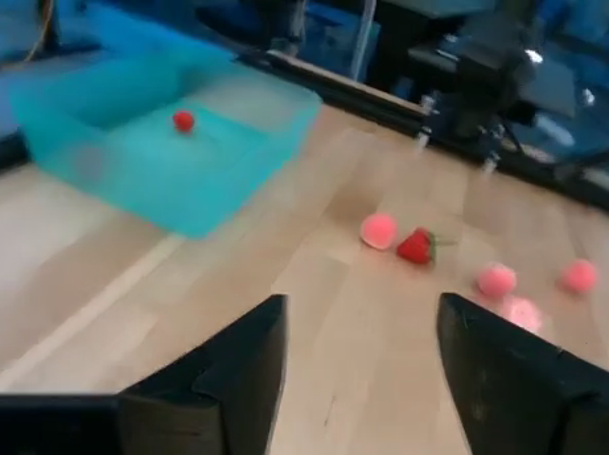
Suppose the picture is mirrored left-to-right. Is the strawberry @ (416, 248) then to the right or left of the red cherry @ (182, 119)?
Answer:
Left
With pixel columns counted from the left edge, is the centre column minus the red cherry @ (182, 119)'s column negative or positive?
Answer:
Positive
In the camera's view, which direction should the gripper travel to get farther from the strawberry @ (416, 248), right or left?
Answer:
Left
